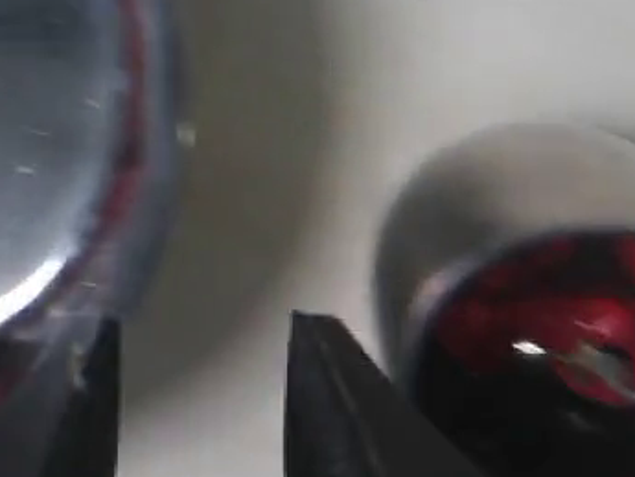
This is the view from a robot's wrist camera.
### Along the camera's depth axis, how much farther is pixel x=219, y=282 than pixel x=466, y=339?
4.6 centimeters.

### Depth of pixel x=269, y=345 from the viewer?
24.9 centimeters.

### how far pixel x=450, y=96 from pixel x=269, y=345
8.2 centimeters.

